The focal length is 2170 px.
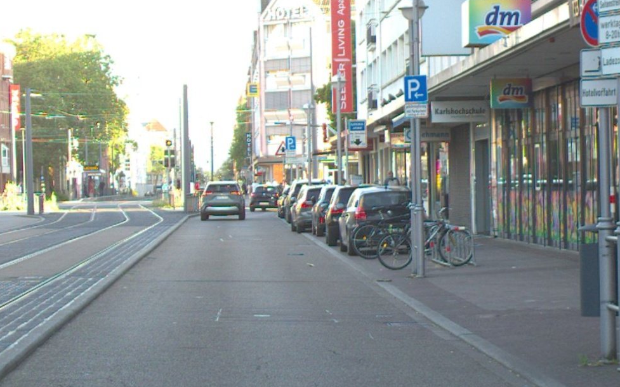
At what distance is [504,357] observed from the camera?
1924cm

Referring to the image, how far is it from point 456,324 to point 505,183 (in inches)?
1287

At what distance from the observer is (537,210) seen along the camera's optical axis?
47.9 meters

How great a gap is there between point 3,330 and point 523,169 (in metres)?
30.6

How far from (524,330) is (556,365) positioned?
4.49 meters

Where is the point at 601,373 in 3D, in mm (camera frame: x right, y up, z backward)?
(2256, -1384, -16878)

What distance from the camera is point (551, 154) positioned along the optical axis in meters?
45.6

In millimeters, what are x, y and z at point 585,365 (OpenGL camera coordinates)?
(2226, -1381, -17615)

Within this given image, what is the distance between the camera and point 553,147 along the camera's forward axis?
45613 millimetres

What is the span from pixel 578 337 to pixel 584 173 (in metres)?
21.2

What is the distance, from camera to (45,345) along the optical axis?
1910 centimetres

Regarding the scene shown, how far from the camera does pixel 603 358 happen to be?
57.4 feet

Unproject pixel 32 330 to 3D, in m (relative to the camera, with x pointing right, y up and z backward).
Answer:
(-2.67, -1.31, -20.86)

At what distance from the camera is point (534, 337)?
2094 centimetres

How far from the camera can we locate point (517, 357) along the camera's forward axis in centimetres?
1866

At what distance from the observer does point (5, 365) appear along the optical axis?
16.8 meters
